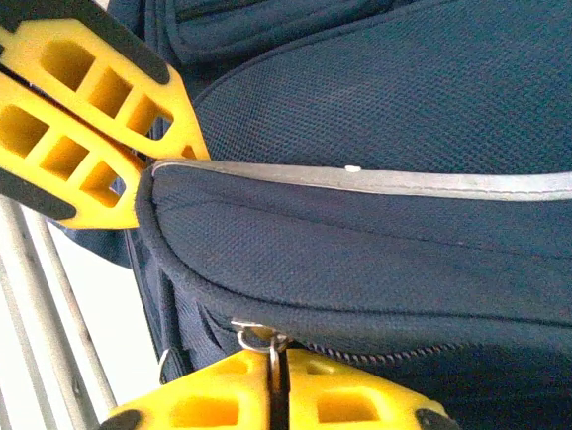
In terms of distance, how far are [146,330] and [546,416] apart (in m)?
0.209

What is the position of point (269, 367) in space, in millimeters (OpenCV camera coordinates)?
(-3, 32, 81)

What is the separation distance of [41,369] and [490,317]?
0.895 feet

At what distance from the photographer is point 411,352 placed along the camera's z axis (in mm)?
76

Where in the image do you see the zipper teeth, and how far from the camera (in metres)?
[403,355], 0.077 metres

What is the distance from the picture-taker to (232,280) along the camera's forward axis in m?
0.083

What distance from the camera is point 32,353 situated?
248 mm

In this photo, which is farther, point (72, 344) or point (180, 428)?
point (72, 344)

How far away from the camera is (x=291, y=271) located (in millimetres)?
85

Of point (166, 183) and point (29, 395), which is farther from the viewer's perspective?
point (29, 395)

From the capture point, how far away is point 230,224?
0.092m

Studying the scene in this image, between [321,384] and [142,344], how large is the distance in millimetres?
193

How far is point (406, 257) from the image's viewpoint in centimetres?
8.5

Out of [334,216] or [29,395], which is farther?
[29,395]

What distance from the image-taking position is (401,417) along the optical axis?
0.202 ft

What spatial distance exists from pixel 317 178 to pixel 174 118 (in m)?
0.045

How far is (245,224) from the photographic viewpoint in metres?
0.093

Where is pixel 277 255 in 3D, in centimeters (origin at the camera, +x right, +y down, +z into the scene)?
(-0.2, 0.9, 8.8)
